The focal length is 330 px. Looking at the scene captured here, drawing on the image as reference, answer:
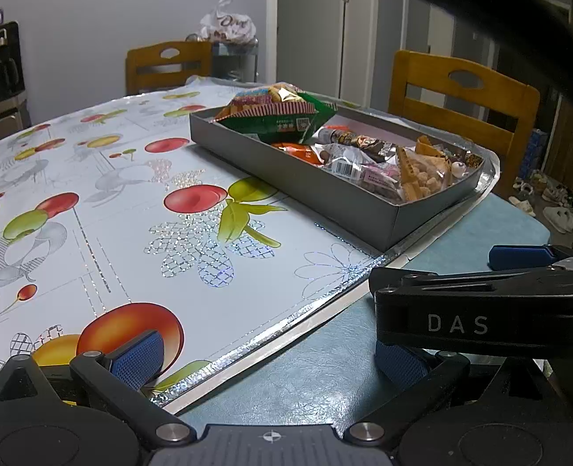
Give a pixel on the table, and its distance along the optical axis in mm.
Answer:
(125, 233), 236 mm

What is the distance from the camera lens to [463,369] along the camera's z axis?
0.271ft

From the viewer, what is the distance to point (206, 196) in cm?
28.6

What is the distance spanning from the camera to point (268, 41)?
1707 mm

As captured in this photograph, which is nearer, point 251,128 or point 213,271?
point 213,271

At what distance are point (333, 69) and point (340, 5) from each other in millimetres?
573

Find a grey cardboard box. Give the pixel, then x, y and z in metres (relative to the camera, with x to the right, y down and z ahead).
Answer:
(353, 207), at (0.048, -0.018, 0.233)

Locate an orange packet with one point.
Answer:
(298,152)

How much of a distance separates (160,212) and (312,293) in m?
0.151

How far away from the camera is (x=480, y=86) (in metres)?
0.723

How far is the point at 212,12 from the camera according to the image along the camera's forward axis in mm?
1328

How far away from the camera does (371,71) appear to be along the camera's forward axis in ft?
7.484

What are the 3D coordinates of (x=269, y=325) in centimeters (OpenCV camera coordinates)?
(-0.9, 4.9, 16.9)

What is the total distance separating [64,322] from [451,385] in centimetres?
19.6

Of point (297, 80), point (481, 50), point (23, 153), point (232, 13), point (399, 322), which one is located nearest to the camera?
point (399, 322)

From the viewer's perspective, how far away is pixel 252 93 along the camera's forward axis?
0.336 meters

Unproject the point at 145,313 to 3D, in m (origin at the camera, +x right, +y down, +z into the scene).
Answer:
(-0.080, 0.045, 0.170)

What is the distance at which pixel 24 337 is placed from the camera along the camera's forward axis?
0.468 feet

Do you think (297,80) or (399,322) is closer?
(399,322)

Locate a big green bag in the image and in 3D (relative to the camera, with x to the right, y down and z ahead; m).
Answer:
[278,114], at (-0.008, -0.123, 0.329)

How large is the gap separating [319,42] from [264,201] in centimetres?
270.8
